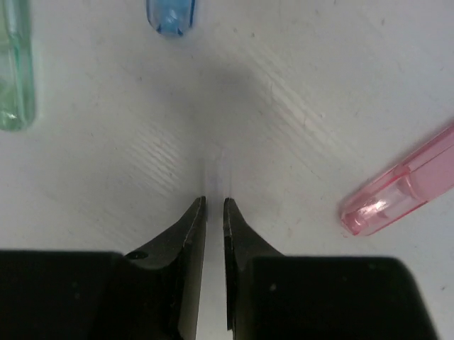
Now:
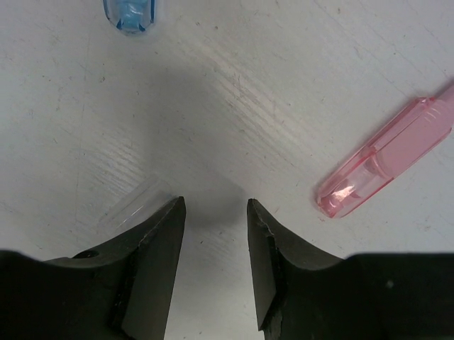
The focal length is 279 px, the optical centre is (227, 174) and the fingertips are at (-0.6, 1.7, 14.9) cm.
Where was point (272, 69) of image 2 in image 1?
[306, 79]
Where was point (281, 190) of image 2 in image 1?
[304, 202]
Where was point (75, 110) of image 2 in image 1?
[112, 107]
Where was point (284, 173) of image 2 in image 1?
[310, 185]
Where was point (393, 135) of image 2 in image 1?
[430, 157]
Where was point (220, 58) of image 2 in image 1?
[254, 65]
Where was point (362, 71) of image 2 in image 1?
[404, 87]
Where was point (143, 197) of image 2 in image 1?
[167, 195]
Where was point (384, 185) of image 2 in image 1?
[417, 207]
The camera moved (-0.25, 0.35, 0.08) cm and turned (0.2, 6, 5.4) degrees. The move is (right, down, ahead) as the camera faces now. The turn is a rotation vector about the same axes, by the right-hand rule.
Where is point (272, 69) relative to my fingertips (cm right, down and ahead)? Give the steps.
In image 1: (306, 79)
Lens distortion: small
Corrected for the turn = (306, 79) rotated by (-0.2, -6, -5.4) degrees = (266, 77)
Parallax in y = 77 - 69 = 8 px, too small to triangulate
Depth by eye ≈ 14.0 cm
Right of the camera = (x - centre x) × depth / focal length = (272 - 227) × 14.0 / 279 = 2.3 cm
Down from the camera = (y - centre y) × depth / focal length = (69 - 174) × 14.0 / 279 = -5.3 cm
Offset = (right, down, depth) - fingertips = (2.3, -5.3, 14.0) - (-0.6, 1.7, 14.9) = (2.9, -7.0, -0.9) cm
Is that point where the fingertips would close? no
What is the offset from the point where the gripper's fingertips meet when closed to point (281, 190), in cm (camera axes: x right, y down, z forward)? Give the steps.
In image 1: (304, 202)
Lens distortion: small
Corrected for the turn = (304, 202) rotated by (-0.2, -6, -5.4) degrees = (276, 196)
Parallax in y = 196 - 190 = 6 px, too small to triangulate
Depth by eye ≈ 15.9 cm
Right of the camera = (x - centre x) × depth / focal length = (281 - 227) × 15.9 / 279 = 3.1 cm
Down from the camera = (y - centre y) × depth / focal length = (190 - 174) × 15.9 / 279 = 0.9 cm
Offset = (right, down, depth) - fingertips = (3.1, 0.9, 15.9) - (-0.6, 1.7, 14.9) = (3.7, -0.8, 1.0) cm
Is that point where the fingertips would close? maybe
